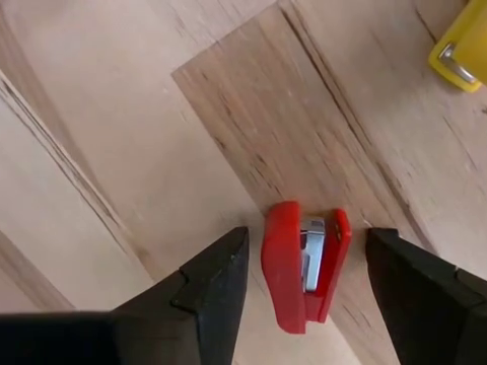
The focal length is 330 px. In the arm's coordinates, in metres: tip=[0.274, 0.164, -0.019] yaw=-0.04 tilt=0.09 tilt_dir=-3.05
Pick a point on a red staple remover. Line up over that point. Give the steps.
Red staple remover: at (305, 247)
Where the gripper would land: (311, 240)
Offset right in the picture ≈ -0.002 m
Offset up in the picture ≈ 0.003 m
Picture right, in the arm's axes = (cos(yaw), sin(yaw)) = (cos(-0.04), sin(-0.04)) = (0.999, -0.040)
Picture up, in the arm's axes = (-sin(yaw), cos(yaw)) = (0.040, 0.999)
Move = offset right × picture right + offset up × picture up = -0.002 × (0.999, -0.040) + 0.003 × (0.040, 0.999) = (-0.002, 0.003) m
Target = tip + move = (0.274, 0.164) + (-0.002, 0.003) = (0.272, 0.167) m
Length of the move = √((-0.002)² + 0.003²) = 0.004 m
Already lined up (within 0.02 m)? 0.004 < 0.02, so yes
